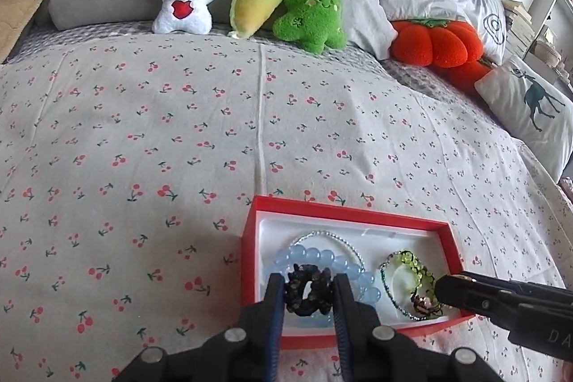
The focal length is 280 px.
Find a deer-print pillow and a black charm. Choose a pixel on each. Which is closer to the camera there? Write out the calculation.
Deer-print pillow: at (533, 111), depth ≈ 56.9 cm
Black charm: at (319, 298), depth ≈ 11.6 cm
Depths: 11.6 < 56.9
Closer: black charm
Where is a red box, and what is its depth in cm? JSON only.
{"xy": [272, 217], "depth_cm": 18.7}
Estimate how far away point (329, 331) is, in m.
0.144
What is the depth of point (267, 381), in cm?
6.6
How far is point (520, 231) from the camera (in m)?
0.374
